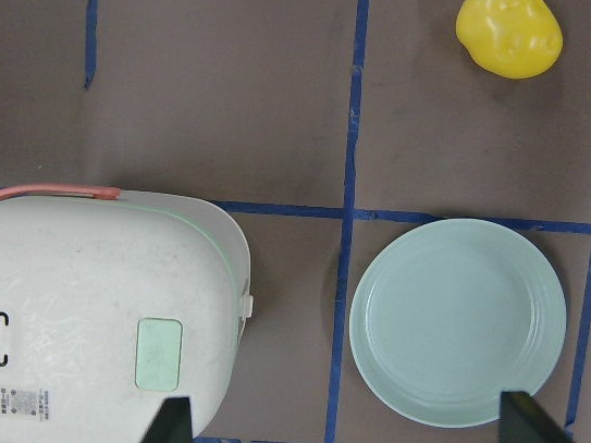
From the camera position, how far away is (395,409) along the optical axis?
48.0cm

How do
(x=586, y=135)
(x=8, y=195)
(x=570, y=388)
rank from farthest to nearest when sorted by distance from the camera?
(x=570, y=388) → (x=586, y=135) → (x=8, y=195)

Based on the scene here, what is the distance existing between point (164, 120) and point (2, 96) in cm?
15.3

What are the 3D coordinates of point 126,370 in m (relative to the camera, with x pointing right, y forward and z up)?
(-0.102, 0.308, -0.090)

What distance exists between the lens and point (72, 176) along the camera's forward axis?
1.585 feet

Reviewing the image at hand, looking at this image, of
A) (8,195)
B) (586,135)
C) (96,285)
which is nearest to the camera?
(96,285)

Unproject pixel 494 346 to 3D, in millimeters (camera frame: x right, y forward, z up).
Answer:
(193, 488, -122)

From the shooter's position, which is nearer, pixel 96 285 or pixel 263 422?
pixel 96 285

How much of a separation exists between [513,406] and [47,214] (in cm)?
27.6

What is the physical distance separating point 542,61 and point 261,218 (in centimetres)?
28.0

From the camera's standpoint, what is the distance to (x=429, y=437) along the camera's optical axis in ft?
1.664

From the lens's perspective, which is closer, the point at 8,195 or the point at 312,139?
the point at 8,195

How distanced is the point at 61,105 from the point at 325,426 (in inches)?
15.83

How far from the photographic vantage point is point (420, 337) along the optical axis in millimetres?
487

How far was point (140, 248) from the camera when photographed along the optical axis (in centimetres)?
30.2

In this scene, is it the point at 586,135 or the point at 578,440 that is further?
the point at 578,440

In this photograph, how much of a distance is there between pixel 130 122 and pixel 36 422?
27.1 cm

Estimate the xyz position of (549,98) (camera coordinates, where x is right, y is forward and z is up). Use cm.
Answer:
(23.4, 46.3, 11.4)

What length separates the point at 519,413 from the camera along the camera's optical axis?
5.21 inches

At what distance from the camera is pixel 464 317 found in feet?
1.591

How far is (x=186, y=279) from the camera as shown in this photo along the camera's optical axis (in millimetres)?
304

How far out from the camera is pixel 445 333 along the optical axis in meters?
0.487

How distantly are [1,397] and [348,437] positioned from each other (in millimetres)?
325
